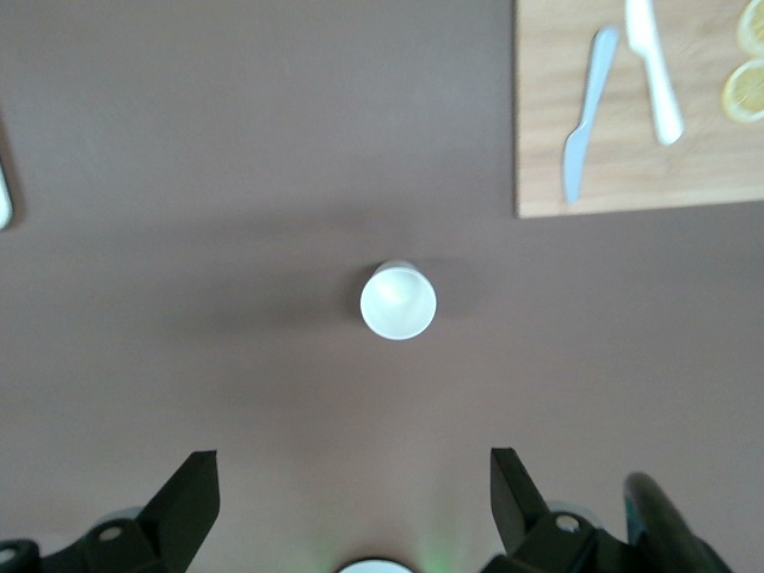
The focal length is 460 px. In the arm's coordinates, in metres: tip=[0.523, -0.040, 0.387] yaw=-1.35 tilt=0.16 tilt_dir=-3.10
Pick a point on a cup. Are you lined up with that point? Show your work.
Cup: at (399, 301)
Going straight down, the gripper lands at: (381, 250)
Error right in the image ≈ 0.020 m
Error up in the image ≈ -0.060 m
Image right, in the arm's axes = (cos(yaw), sin(yaw)) = (cos(-1.35), sin(-1.35)) = (0.219, -0.976)
Image up, in the arm's axes = (-sin(yaw), cos(yaw)) = (0.976, 0.219)
Move = error right × image right + error up × image up = 0.020 × (0.219, -0.976) + (-0.060) × (0.976, 0.219) = (-0.054, -0.033) m
New position = tip + move = (0.523, -0.040) + (-0.054, -0.033) = (0.469, -0.073) m
Length of the move = √((-0.054)² + (-0.033)²) = 0.063 m
Lined up (within 0.02 m)? 0.063 ≥ 0.02, so no
